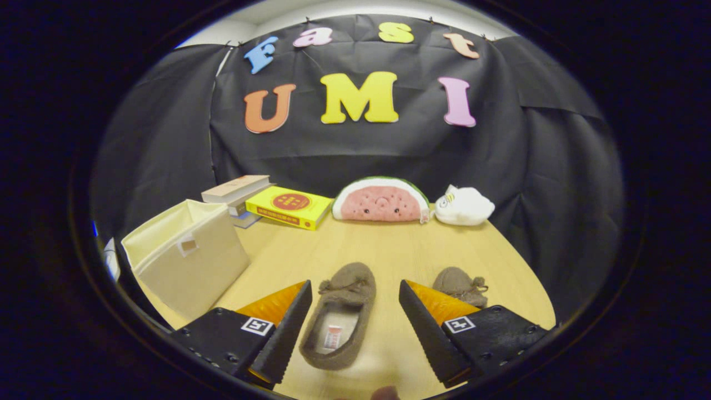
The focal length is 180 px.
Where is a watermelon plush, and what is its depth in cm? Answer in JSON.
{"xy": [381, 198], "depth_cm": 52.3}
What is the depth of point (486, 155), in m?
0.71
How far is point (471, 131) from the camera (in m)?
0.68
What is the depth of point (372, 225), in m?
0.54
